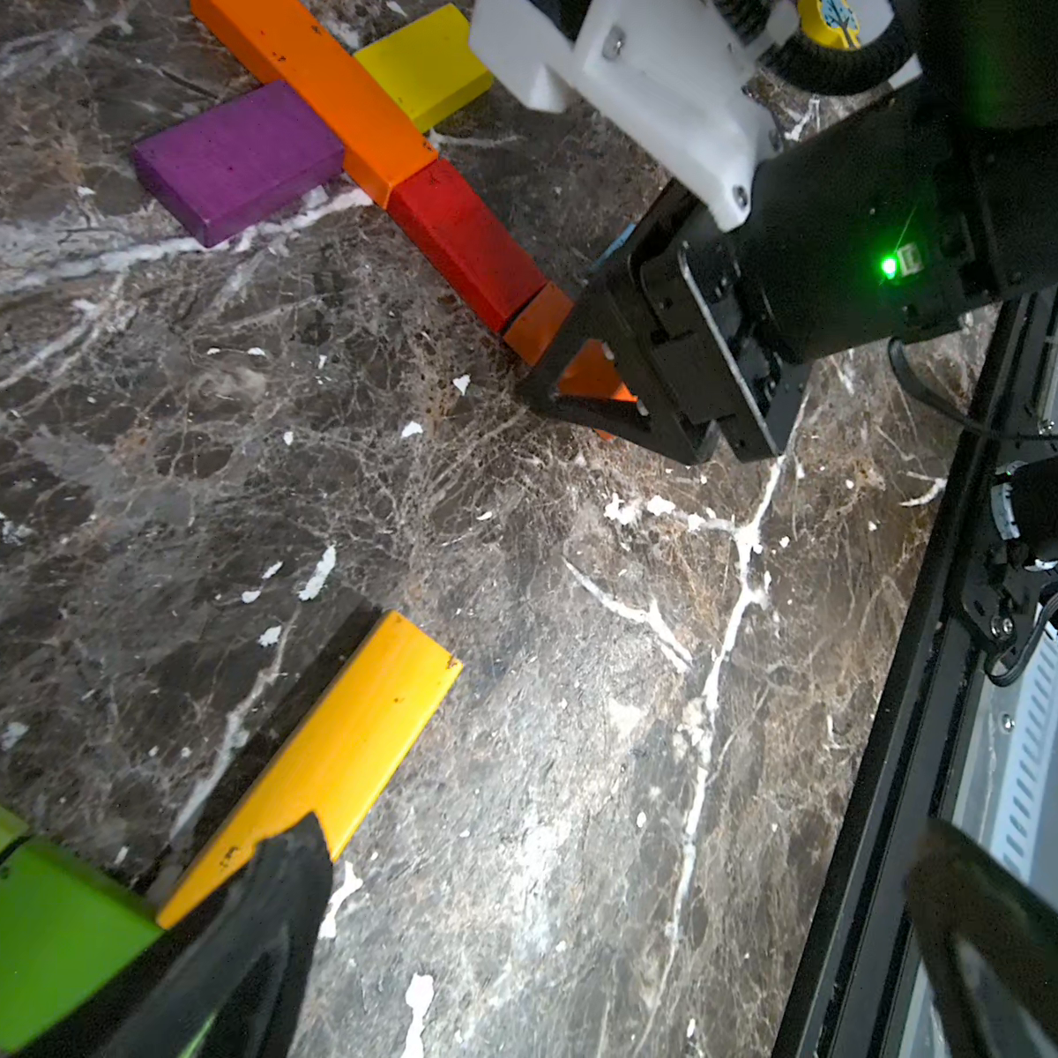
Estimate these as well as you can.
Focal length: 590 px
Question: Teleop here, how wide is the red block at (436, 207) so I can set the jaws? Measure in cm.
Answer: 3.2 centimeters.

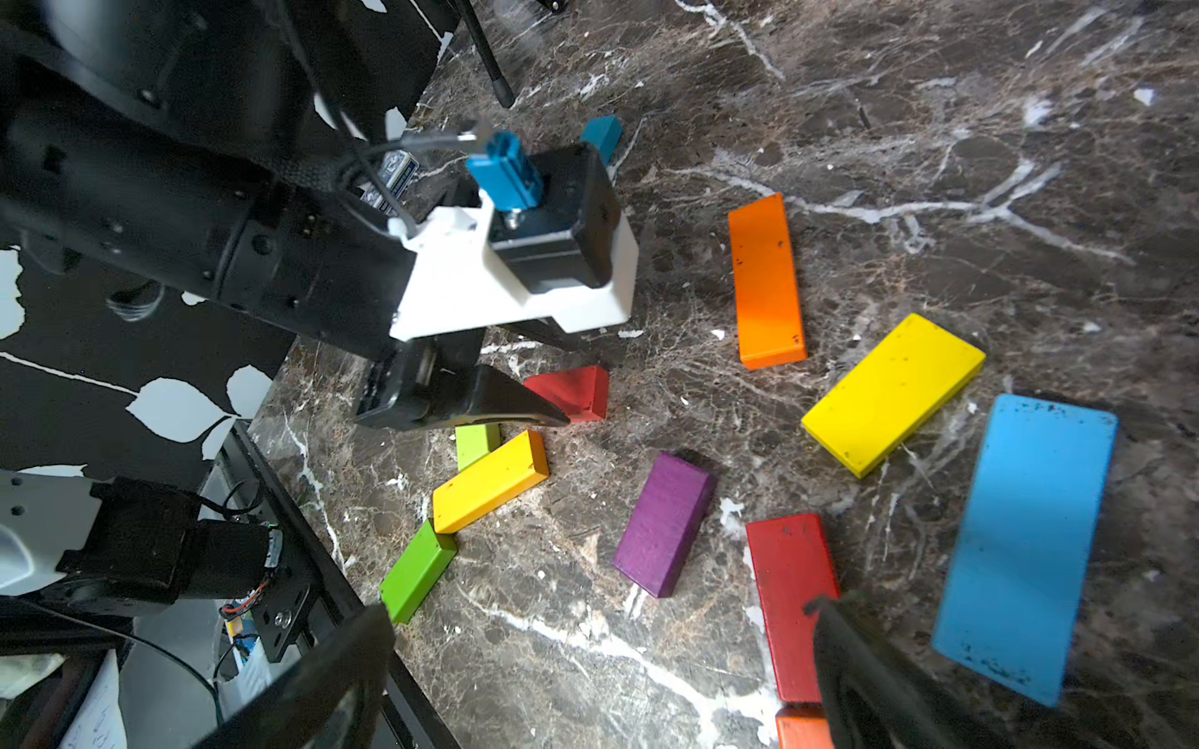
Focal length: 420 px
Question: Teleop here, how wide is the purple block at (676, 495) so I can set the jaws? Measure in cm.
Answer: 3.1 centimeters.

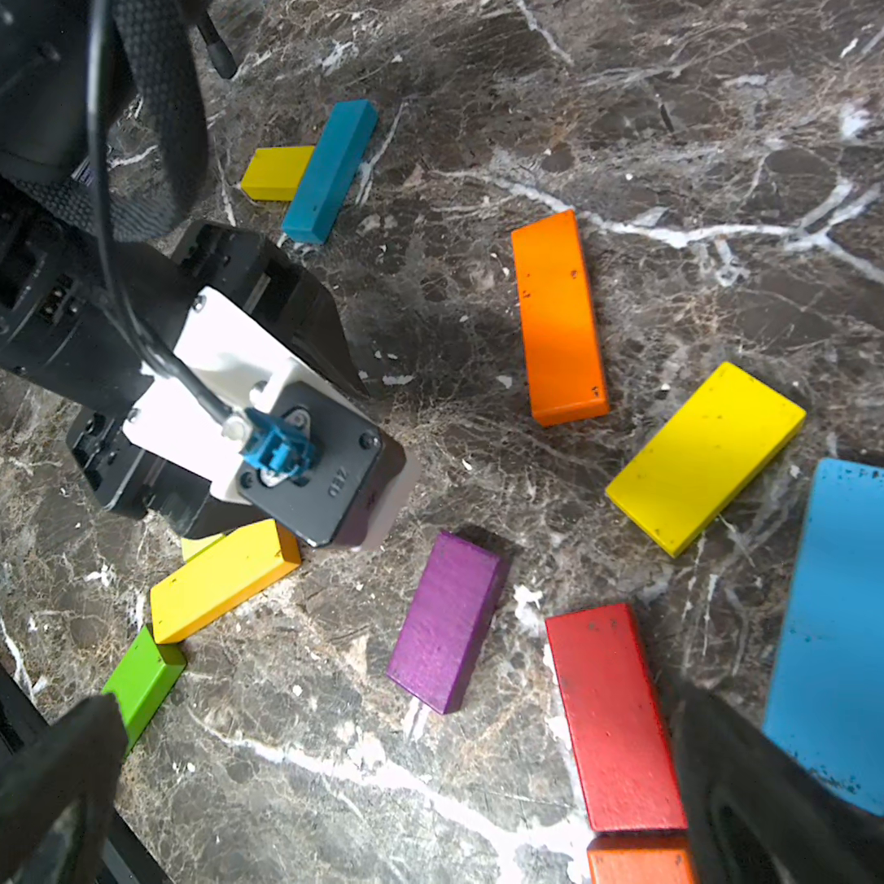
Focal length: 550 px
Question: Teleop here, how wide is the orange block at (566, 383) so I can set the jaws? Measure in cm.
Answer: 2.9 centimeters.

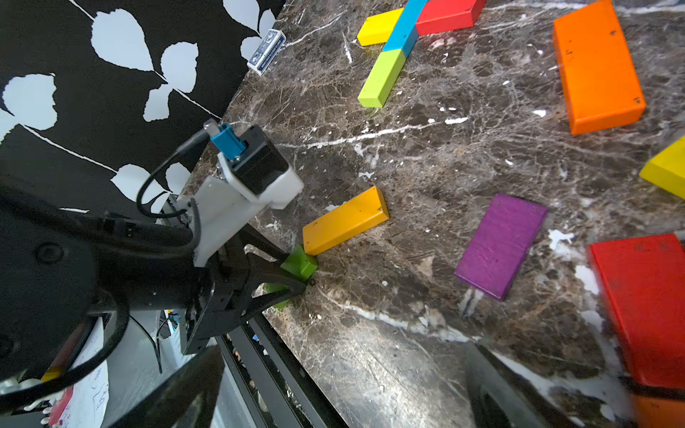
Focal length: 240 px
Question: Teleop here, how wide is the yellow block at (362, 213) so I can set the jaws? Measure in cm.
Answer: 3.1 centimeters.

